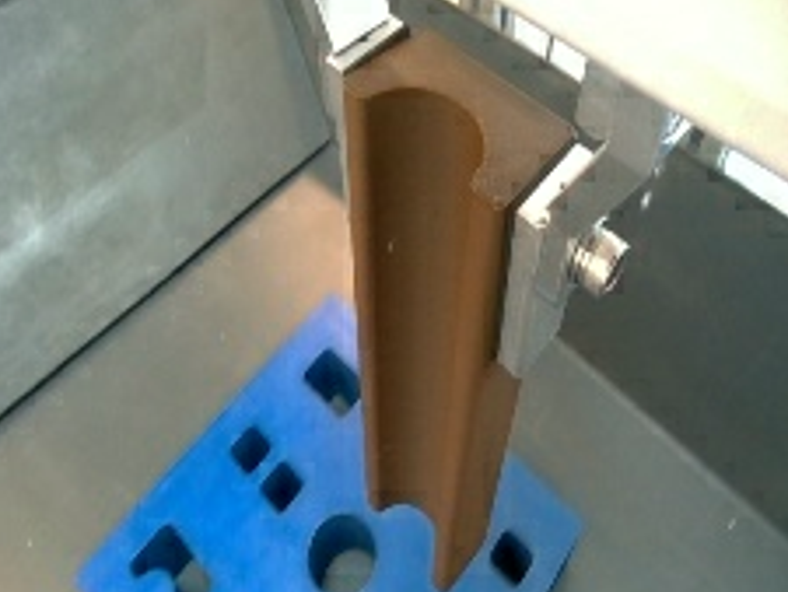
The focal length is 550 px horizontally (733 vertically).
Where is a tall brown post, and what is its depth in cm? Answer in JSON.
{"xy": [443, 152], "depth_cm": 12.7}
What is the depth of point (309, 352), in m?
0.409
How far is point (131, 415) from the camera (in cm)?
44.7
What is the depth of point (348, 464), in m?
0.368
